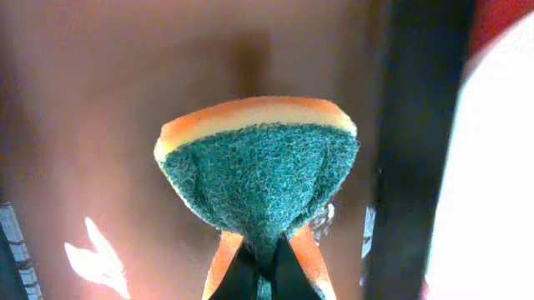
(1) Edge to edge, how wide is the sponge?
Solution: 0.051m
(2) distance from camera to the sponge?
Solution: 0.068m
